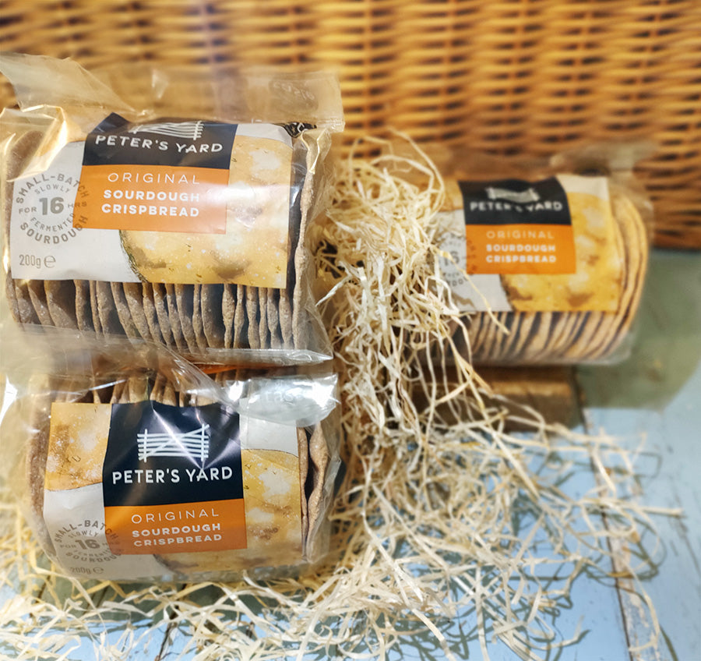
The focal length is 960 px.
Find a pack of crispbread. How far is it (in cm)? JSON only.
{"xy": [545, 253], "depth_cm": 48.6}
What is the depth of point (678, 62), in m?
0.53
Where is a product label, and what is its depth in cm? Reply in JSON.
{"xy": [160, 205], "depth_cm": 40.4}
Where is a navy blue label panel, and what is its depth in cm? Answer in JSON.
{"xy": [160, 143], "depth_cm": 41.8}
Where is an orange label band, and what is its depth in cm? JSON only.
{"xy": [153, 199], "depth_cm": 40.4}
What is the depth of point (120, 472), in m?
0.42
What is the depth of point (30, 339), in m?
0.43
